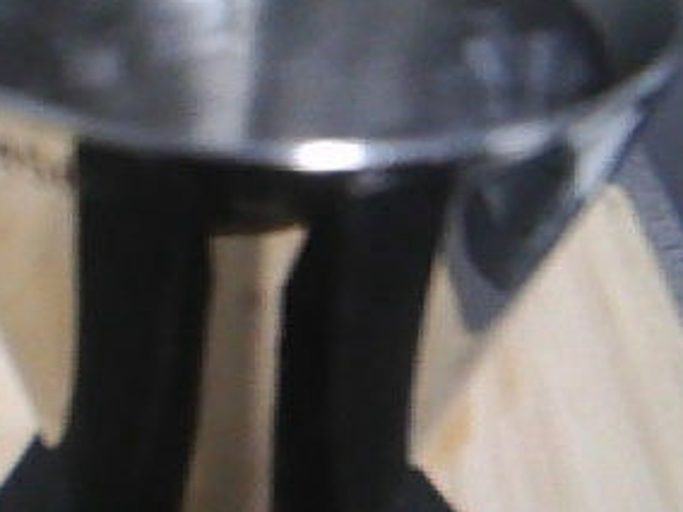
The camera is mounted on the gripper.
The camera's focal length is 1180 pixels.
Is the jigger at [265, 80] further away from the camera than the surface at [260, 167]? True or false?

true

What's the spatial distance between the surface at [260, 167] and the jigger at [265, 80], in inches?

1.8 in

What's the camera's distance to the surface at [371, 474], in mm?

77 mm

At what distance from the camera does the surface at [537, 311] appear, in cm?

28.6 cm

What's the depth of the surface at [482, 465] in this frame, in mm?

246 mm

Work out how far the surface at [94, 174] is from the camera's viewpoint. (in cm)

5.7 cm

